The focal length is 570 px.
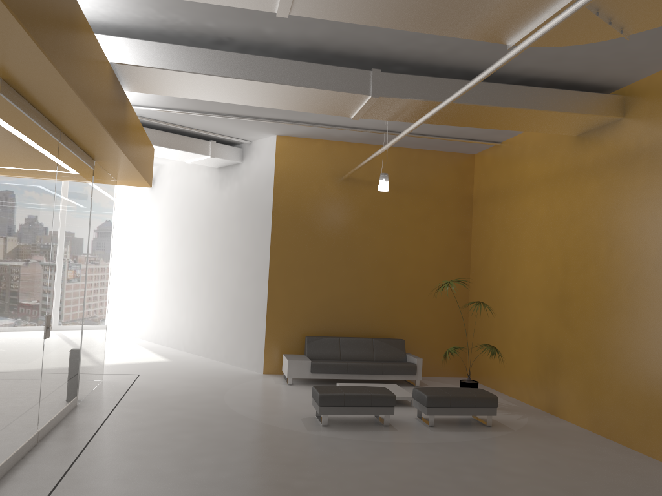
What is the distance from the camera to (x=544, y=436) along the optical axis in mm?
7248

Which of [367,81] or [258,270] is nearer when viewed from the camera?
[367,81]

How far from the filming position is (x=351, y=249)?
11071mm

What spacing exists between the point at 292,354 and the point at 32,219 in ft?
19.3

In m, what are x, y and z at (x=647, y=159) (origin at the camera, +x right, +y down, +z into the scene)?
(3.80, -1.06, 6.88)

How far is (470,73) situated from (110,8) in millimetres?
4201

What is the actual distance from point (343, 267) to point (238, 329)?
96.2 inches

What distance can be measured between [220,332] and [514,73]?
770 centimetres

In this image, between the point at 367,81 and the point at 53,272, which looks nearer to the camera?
the point at 53,272

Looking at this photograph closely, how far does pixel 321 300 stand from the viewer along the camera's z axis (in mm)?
10922

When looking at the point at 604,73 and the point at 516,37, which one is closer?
the point at 516,37

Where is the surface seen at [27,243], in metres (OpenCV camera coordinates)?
(-2.80, -0.04, 5.28)

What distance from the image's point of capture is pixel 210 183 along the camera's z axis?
12661mm

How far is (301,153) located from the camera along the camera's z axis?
10954mm

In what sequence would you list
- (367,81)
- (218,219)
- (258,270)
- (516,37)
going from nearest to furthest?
(516,37) → (367,81) → (258,270) → (218,219)

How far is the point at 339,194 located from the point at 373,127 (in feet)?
5.36

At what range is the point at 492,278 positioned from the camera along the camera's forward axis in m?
10.6

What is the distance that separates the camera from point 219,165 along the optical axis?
12180 millimetres

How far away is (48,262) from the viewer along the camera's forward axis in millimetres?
5988

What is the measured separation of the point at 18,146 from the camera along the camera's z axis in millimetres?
4907

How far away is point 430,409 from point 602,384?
7.43ft

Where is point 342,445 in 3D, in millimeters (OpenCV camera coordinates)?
(133, 2210, 6394)

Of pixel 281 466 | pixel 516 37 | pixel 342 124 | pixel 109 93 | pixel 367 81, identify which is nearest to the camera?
pixel 516 37
